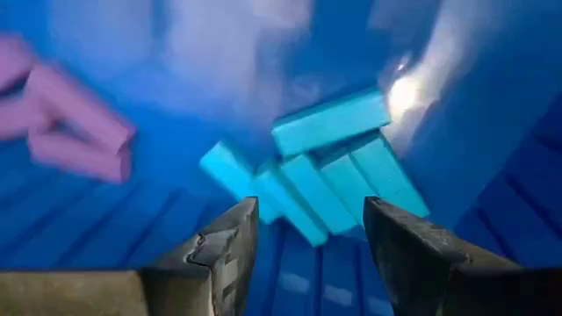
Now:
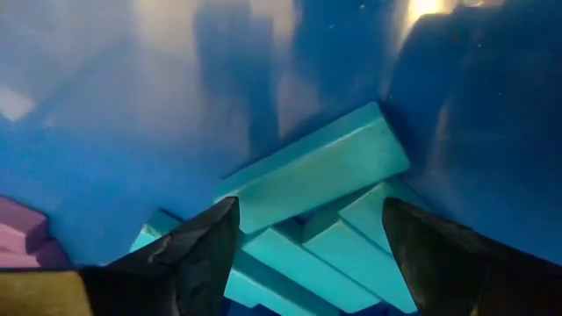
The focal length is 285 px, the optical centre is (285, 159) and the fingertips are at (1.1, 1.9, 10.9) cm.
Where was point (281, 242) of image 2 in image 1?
[306, 167]
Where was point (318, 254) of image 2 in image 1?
[328, 178]
